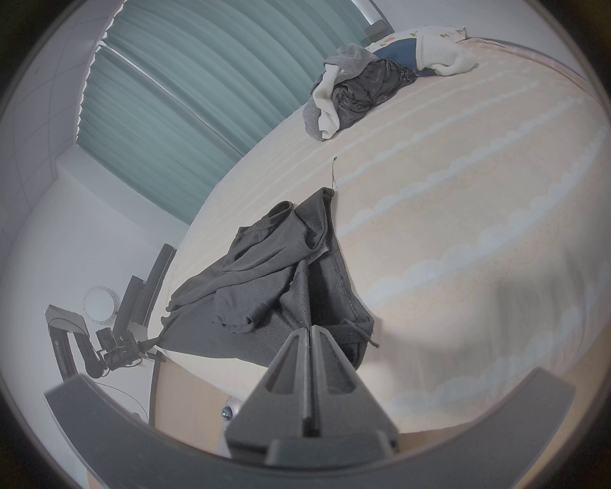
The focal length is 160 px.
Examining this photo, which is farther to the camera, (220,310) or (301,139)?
(301,139)

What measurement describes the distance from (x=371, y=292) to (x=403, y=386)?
0.218ft

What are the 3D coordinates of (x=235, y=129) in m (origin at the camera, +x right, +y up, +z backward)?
(-0.687, 1.126, -1.342)

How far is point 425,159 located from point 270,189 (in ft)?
0.987

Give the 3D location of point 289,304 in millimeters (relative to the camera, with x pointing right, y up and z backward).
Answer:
(-14, -52, -140)

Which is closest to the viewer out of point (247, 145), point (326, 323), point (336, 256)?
point (326, 323)

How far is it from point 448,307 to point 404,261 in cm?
4.4

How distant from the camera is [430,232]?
0.348 ft

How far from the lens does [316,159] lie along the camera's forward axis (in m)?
0.290

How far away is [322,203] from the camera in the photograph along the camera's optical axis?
17.9 centimetres

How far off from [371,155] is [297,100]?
1.516 m

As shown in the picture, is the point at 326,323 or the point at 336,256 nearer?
the point at 326,323

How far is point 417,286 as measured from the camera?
9.6 cm

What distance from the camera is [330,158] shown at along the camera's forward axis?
0.851 feet

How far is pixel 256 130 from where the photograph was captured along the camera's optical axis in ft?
4.504

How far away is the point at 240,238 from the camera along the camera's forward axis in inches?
10.18

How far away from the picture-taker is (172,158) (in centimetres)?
146.5

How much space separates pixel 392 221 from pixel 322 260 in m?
0.072

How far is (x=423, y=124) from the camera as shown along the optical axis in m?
0.161

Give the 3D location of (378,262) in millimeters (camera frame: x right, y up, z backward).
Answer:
(58, -14, -123)

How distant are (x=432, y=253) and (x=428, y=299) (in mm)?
32

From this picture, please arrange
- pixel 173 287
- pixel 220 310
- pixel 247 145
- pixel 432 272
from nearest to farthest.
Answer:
pixel 432 272 < pixel 220 310 < pixel 173 287 < pixel 247 145

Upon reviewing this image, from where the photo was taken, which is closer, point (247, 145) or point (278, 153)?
point (278, 153)
